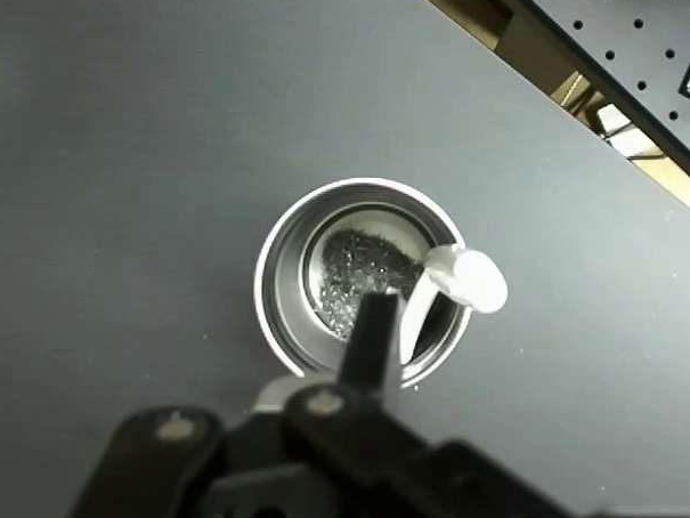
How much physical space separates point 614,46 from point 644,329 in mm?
195

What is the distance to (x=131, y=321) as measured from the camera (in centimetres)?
56.2

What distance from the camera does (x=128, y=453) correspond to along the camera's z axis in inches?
4.28

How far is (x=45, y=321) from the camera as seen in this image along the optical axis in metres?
0.56

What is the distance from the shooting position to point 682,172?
58.0 cm

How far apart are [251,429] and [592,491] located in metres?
0.48

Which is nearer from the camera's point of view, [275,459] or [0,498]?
[275,459]

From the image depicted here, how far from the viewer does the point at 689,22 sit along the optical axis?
0.55 m

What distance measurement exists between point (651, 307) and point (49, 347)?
39.2 cm

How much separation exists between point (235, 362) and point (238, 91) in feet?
0.57

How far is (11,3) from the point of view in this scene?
1.851 ft

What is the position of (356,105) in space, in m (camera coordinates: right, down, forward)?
(0.008, -0.101, 0.554)

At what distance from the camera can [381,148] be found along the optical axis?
55.4 cm

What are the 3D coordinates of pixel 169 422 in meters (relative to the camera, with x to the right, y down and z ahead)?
(-0.022, 0.021, 0.112)

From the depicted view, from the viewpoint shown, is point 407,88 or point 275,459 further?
point 407,88

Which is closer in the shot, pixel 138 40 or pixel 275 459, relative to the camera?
pixel 275 459

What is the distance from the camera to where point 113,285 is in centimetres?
56.2
